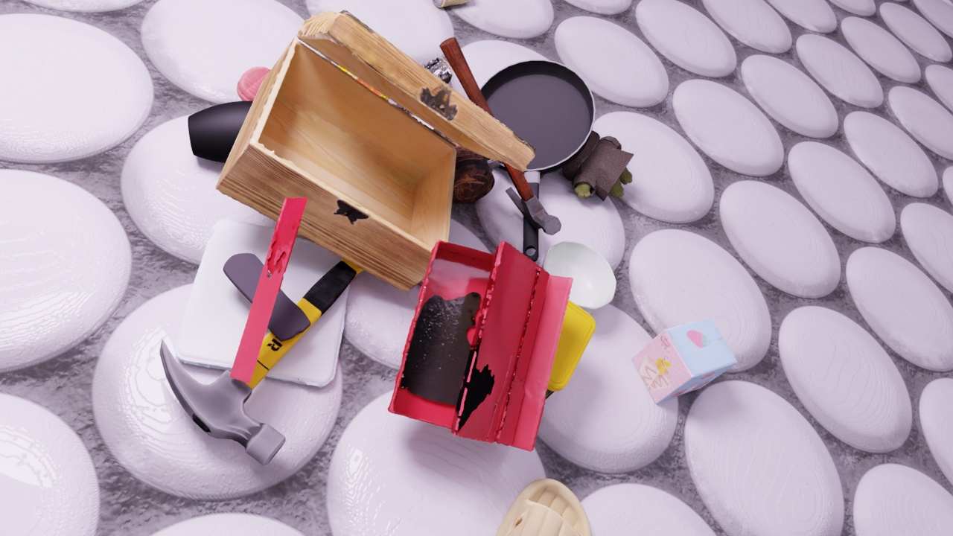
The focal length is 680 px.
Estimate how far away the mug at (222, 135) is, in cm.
94.4
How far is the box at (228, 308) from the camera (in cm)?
84.5
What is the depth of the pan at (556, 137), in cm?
110.7
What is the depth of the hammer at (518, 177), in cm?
96.9
